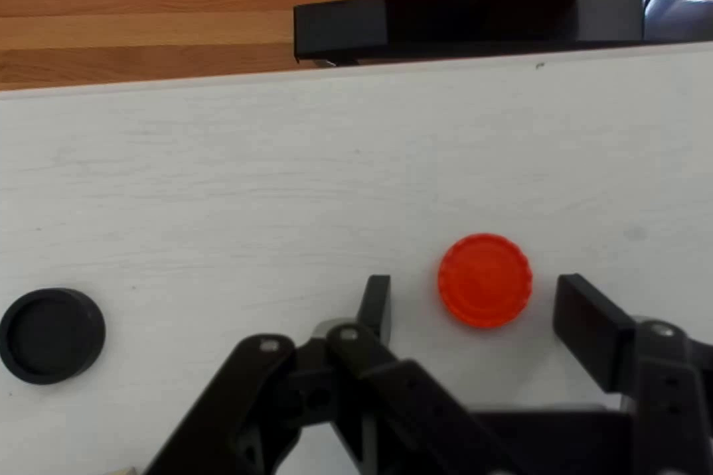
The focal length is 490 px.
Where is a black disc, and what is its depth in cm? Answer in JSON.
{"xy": [52, 323], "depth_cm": 16.3}
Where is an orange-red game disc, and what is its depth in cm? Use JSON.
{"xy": [482, 273], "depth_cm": 16.7}
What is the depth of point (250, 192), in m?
0.172
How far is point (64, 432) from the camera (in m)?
0.164
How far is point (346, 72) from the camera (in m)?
0.177
